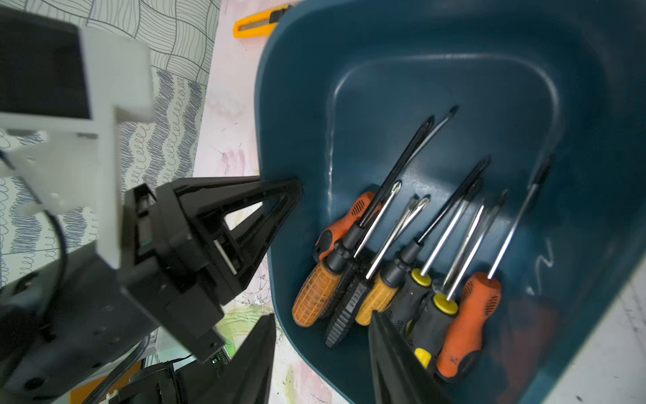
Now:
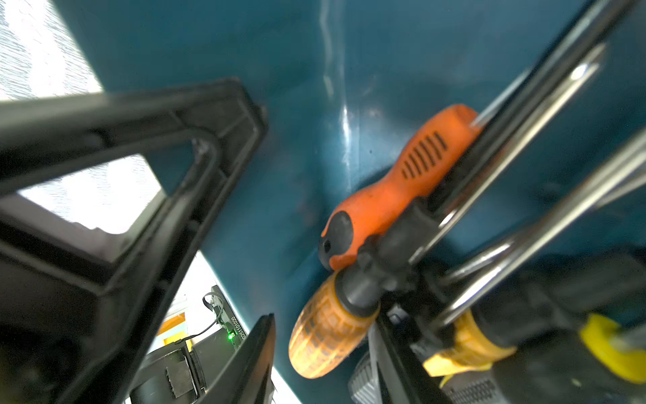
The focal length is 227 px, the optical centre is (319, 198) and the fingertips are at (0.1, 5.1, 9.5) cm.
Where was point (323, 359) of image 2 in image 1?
[314, 302]
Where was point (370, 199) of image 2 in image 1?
[340, 223]
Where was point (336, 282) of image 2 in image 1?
[324, 260]
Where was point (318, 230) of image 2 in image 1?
[313, 242]
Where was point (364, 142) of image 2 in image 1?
[338, 200]
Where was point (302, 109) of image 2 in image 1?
[316, 185]
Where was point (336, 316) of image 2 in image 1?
[324, 274]
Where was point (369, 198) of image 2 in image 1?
[339, 223]
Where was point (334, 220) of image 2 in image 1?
[323, 234]
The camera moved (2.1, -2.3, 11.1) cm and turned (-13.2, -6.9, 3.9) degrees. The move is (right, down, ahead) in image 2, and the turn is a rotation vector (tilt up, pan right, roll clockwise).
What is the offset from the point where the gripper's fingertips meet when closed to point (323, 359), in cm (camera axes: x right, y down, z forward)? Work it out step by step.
Match in image 1: (314, 302)
Lens distortion: small
With the camera's turn undone = (314, 302) rotated by (13.2, 6.9, -3.9) degrees = (346, 243)
Parallax in y = 243 - 359 = -116 px
Pixels from centre = 243 - 198 = 45 px
Depth = (focal length * move down - pixels from centre * move ahead) / parallax = (227 * (-2.3) - 45 * 11.1) / (-116) = (-522.1 - 499.5) / (-116) = -1021.6 / (-116) = 8.8 cm
Right of the camera: about 0.1 cm
Down from the camera: about 5.8 cm
Offset = (right, down, depth) - fingertips = (0.1, 5.8, 8.8) - (0.1, 5.1, 9.5) = (0.0, 0.7, -0.7) cm
Would the fingertips close on that exact spot? yes
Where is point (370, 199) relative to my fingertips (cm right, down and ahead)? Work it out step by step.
Match in image 1: (340, 223)
Lens distortion: small, but non-square pixels can throw off triangulation
Estimated depth: about 8.2 cm
Right of the camera = (x - centre x) * depth / focal length = (370 - 319) * 8.2 / 227 = 1.8 cm
Down from the camera = (y - centre y) * depth / focal length = (199 - 198) * 8.2 / 227 = 0.0 cm
Offset = (right, down, depth) - fingertips = (1.8, 0.0, 8.2) - (0.1, 5.1, 9.5) = (1.7, -5.1, -1.3) cm
Would the fingertips close on that exact spot? no
